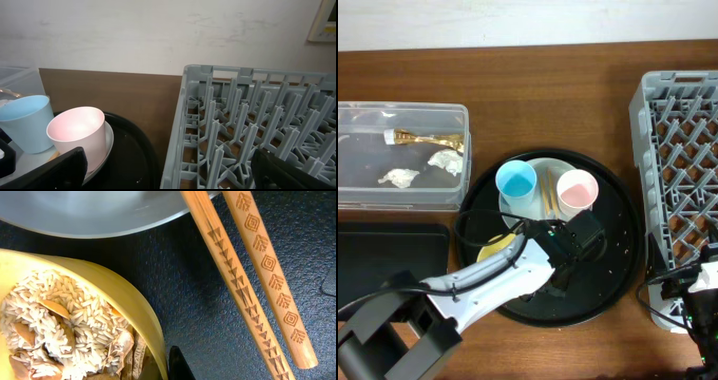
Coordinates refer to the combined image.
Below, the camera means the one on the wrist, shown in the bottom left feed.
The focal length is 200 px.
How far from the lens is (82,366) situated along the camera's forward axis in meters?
0.105

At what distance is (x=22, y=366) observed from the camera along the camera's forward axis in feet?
0.356

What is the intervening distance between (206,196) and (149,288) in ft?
0.189

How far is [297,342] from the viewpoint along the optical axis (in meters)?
0.069

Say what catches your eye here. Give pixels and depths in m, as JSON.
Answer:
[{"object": "yellow bowl", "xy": [67, 317], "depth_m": 0.100}, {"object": "wooden chopsticks", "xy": [264, 261], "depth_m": 0.065}, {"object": "pale plate", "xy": [96, 203], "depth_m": 0.091}]

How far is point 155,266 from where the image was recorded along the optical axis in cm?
10.3

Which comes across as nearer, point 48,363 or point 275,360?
point 275,360

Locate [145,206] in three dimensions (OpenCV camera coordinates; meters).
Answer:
(-0.010, -0.035, 0.087)

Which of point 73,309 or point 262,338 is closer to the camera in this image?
point 262,338

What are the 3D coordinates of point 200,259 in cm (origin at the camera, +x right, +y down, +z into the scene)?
(1.7, -1.3, 10.0)

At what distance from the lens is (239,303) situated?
0.071 m

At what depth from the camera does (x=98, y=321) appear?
0.100 m

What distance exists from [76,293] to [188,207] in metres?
0.070

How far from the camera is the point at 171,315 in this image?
112 millimetres

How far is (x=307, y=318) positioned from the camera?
0.342 ft

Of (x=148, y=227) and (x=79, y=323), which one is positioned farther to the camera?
(x=79, y=323)

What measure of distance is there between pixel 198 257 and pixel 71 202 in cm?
6.7

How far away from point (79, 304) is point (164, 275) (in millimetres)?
46
